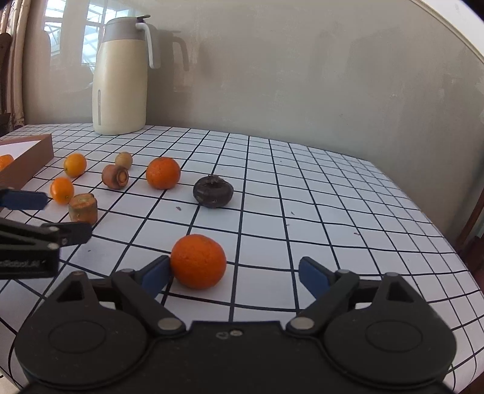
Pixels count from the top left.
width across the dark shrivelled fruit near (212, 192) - 4.2 cm
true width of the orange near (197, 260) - 3.5 cm
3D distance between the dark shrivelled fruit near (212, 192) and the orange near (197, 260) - 12.1 cm
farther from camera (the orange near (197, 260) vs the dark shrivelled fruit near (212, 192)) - the dark shrivelled fruit
